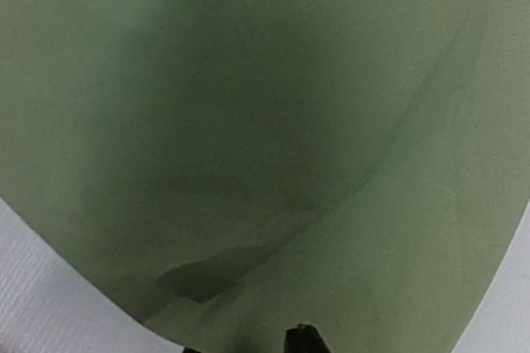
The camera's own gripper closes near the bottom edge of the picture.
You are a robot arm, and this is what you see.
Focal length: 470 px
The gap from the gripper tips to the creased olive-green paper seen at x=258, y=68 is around 14.6 centimeters.
